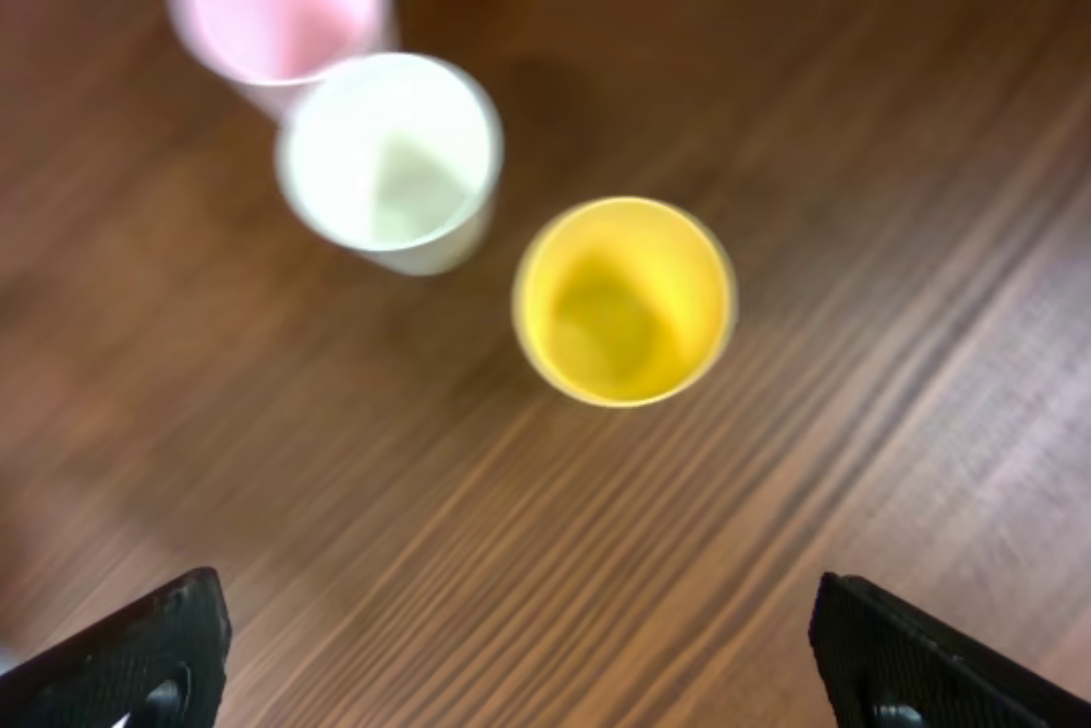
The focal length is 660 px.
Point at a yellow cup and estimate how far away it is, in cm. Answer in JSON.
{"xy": [625, 282], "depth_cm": 31.5}
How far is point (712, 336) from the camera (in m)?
0.241
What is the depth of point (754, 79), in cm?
33.1
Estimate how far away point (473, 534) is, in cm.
30.8
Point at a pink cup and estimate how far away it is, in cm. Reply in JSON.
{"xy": [269, 43], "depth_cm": 30.2}
